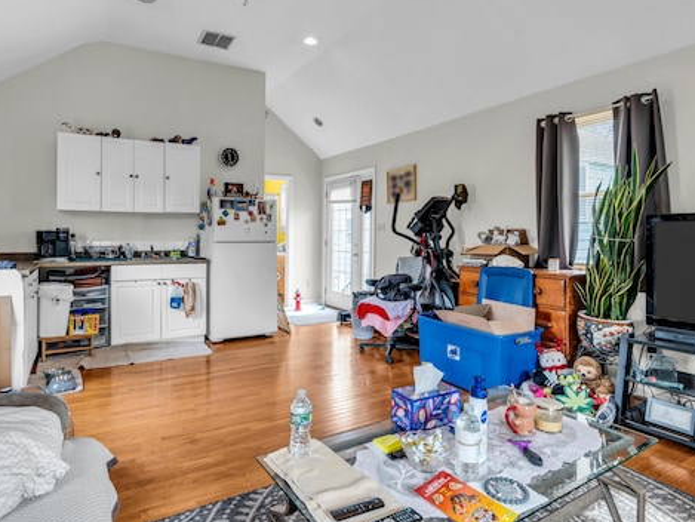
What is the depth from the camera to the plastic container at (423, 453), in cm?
143.8
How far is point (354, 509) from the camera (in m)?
1.162
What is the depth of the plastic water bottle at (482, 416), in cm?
148.0
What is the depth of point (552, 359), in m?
3.100
